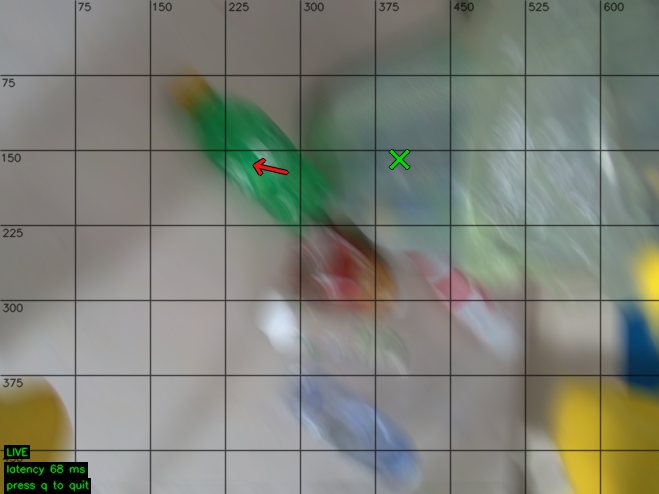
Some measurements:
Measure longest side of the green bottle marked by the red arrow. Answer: 16.1 centimetres
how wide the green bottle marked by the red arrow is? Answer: 5.7 centimetres
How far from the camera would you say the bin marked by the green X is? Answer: 40.6 centimetres
